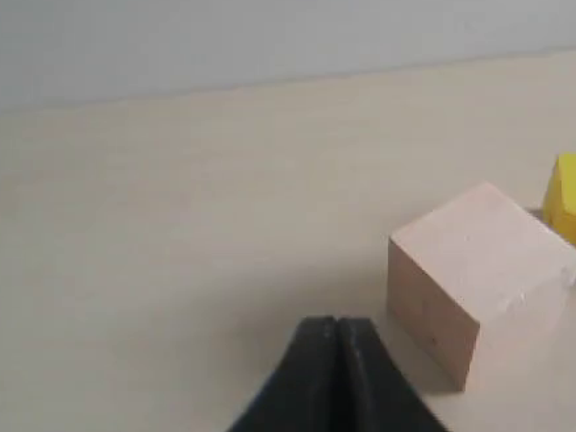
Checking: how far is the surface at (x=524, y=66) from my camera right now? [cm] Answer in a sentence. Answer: The image puts the surface at (x=524, y=66) at a depth of 62.3 centimetres.
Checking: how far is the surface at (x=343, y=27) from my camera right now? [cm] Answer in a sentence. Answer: The image puts the surface at (x=343, y=27) at a depth of 59.9 centimetres.
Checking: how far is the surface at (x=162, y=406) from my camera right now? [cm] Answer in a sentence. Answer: The image puts the surface at (x=162, y=406) at a depth of 41.0 centimetres.
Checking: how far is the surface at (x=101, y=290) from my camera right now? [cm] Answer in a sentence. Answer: The image puts the surface at (x=101, y=290) at a depth of 47.5 centimetres.
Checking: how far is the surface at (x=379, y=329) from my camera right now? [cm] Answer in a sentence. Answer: The image puts the surface at (x=379, y=329) at a depth of 43.3 centimetres.
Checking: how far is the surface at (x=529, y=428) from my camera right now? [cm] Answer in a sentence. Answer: The image puts the surface at (x=529, y=428) at a depth of 37.8 centimetres.
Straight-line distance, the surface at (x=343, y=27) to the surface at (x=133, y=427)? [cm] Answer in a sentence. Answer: The surface at (x=343, y=27) and the surface at (x=133, y=427) sit about 38.8 centimetres from each other.
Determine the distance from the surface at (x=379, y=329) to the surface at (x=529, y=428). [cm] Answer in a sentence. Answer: The surface at (x=379, y=329) and the surface at (x=529, y=428) sit about 10.9 centimetres from each other.
